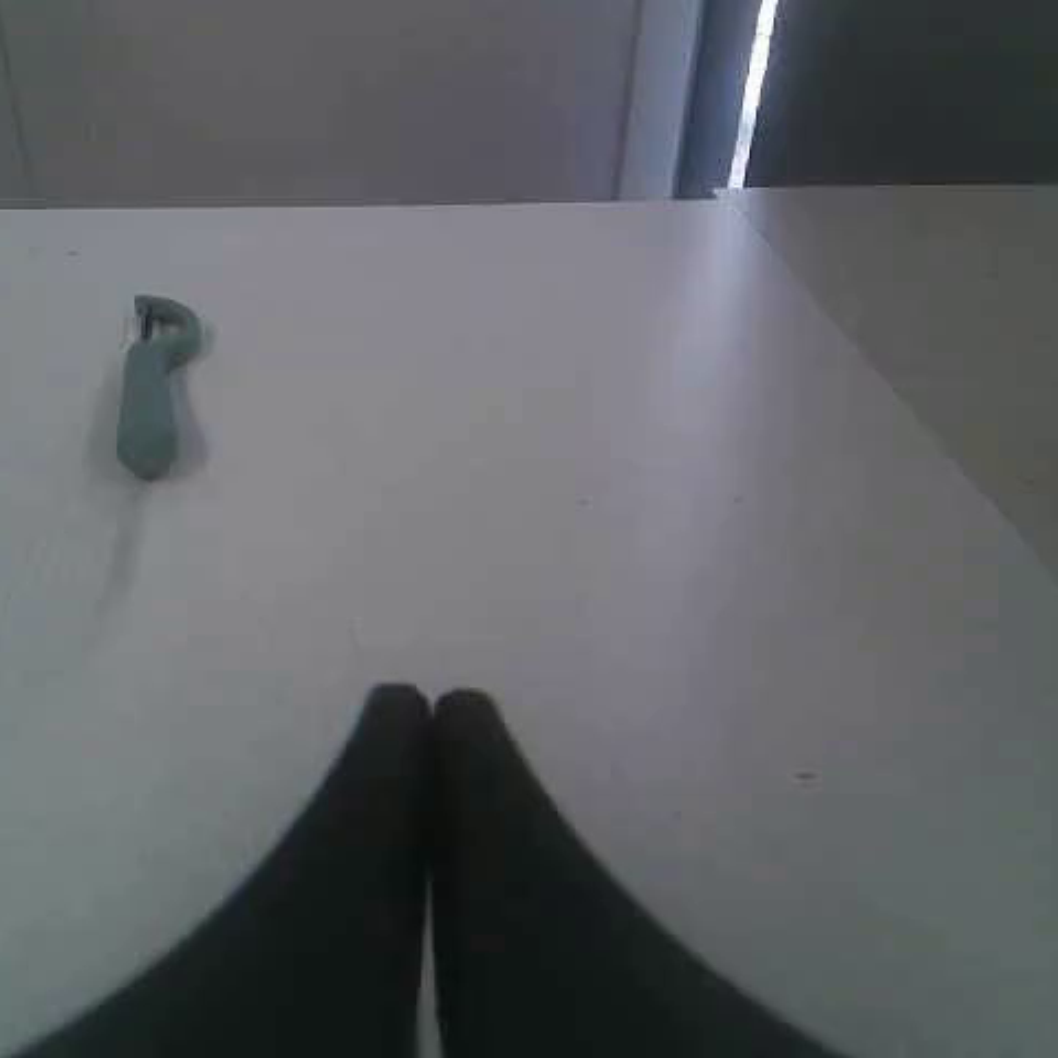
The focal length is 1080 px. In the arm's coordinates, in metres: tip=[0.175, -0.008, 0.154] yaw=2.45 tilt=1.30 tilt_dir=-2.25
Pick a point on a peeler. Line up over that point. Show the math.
Peeler: at (150, 391)
Where the gripper would land: below the picture
Error right in the picture ≈ -0.127 m
Error up in the picture ≈ 0.341 m
Picture right, in the arm's axes = (cos(yaw), sin(yaw)) = (cos(2.45), sin(2.45)) = (-0.770, 0.638)
Picture up, in the arm's axes = (-sin(yaw), cos(yaw)) = (-0.638, -0.770)
Move = error right · picture right + error up · picture up = -0.127 · (-0.770, 0.638) + 0.341 · (-0.638, -0.770) = (-0.120, -0.344) m
Goal = tip + move = (0.175, -0.008) + (-0.120, -0.344) = (0.055, -0.352) m
Distance to move = √((-0.120)² + (-0.344)²) = 0.364 m
Already lined up (within 0.02 m)? 0.364 ≥ 0.02, so no
